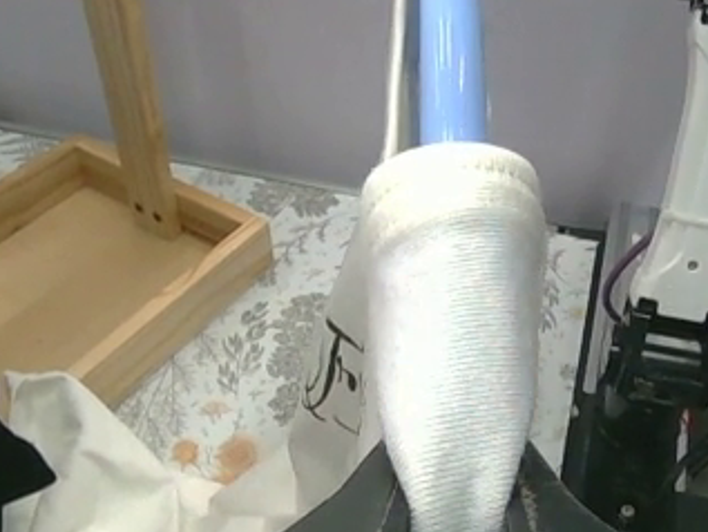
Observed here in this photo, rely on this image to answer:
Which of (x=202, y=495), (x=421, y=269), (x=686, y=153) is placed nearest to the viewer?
(x=421, y=269)

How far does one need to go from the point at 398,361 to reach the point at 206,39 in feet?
2.73

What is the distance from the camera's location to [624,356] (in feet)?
1.88

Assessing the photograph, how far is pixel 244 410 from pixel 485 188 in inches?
23.59

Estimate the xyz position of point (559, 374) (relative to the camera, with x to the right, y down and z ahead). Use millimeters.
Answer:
(174, 92, 724)

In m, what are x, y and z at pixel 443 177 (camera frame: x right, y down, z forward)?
(0.013, -0.012, 0.124)

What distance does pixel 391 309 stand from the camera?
0.12m

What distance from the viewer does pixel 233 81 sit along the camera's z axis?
3.037 ft

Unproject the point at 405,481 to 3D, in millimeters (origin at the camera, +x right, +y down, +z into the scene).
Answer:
(7, 27, 109)

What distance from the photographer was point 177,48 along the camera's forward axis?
0.92m

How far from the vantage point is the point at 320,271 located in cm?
82.0

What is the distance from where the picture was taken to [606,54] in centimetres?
77.5

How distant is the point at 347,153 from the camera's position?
93.7 cm

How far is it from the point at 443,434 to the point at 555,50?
2.396 feet

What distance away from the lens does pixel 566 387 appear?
713 millimetres

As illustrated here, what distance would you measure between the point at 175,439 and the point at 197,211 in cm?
23.0

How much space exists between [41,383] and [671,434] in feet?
1.51

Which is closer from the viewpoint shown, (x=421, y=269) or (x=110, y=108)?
(x=421, y=269)

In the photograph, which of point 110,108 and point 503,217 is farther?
point 110,108

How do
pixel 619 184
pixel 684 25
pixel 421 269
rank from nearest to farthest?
pixel 421 269, pixel 684 25, pixel 619 184

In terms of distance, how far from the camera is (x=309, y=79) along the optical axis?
0.89 m

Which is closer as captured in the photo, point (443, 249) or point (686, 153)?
point (443, 249)

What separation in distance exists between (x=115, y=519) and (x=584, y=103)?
0.54 meters
